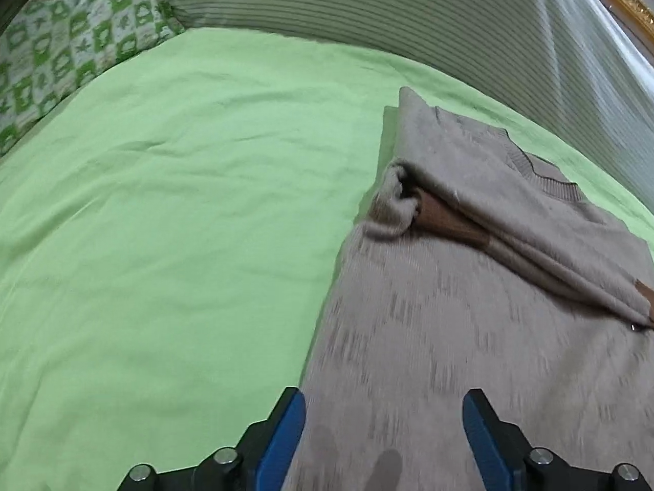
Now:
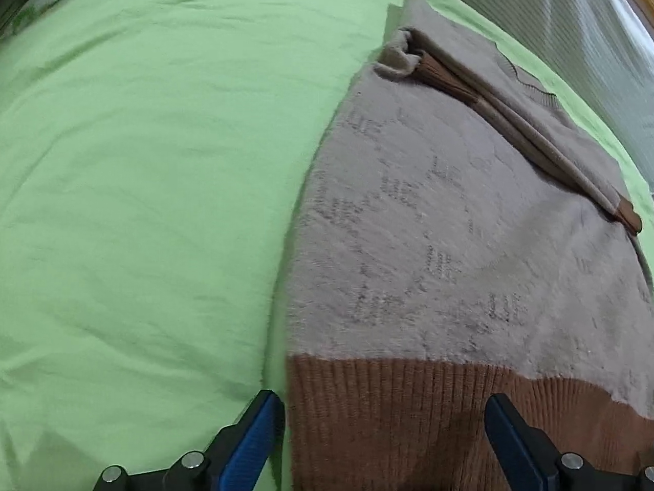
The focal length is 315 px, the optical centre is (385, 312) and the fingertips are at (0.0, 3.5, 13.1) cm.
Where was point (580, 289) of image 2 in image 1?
[599, 445]
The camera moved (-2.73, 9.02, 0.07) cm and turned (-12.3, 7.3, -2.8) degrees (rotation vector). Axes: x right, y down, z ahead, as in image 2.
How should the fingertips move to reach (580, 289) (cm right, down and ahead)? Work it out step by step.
Same point in image 1: (599, 445)
Lens distortion: too large to triangulate
Estimated depth ≈ 21.9 cm
Right of the camera ≈ 15.8 cm
Down from the camera ≈ -1.9 cm
Offset = (right, down, depth) − fingertips = (15.8, -1.9, 21.9) − (0.0, 3.5, 13.1) = (15.8, -5.4, 8.8) cm
Would closing now pinch that exact spot? no
